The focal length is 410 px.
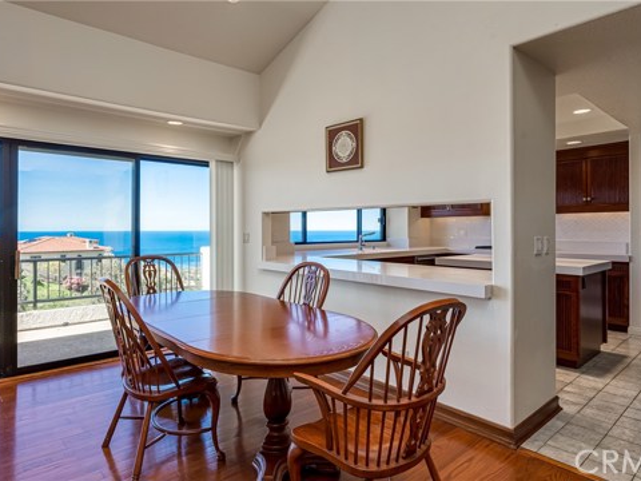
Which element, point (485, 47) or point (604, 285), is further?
point (604, 285)

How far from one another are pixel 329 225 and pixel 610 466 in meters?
4.08

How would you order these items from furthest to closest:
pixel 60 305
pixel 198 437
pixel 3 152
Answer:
pixel 60 305, pixel 3 152, pixel 198 437

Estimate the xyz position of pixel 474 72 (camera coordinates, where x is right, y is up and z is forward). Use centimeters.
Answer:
(91, 101, 252)

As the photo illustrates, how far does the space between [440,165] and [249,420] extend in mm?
2064

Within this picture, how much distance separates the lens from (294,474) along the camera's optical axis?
1.57 meters

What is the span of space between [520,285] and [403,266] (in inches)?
48.1

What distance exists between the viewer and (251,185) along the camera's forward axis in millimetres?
4340

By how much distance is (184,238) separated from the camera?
14.2 ft

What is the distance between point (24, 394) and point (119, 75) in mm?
2598

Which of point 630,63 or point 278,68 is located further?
point 278,68

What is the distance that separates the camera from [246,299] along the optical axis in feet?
9.26

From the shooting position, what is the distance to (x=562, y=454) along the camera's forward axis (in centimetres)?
232

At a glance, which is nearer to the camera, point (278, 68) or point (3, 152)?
point (3, 152)

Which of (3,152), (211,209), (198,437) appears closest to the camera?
(198,437)

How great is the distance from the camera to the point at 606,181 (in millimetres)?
5197

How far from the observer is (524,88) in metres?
2.44

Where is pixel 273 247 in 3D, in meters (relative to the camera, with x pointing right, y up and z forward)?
(-0.52, -0.08, 4.29)

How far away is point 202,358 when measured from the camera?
166 cm

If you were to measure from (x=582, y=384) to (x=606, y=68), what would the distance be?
7.53 ft

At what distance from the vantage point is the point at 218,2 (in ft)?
10.1

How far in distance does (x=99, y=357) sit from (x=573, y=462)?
12.2 ft

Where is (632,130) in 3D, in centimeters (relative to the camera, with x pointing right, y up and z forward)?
(331, 118, 466)
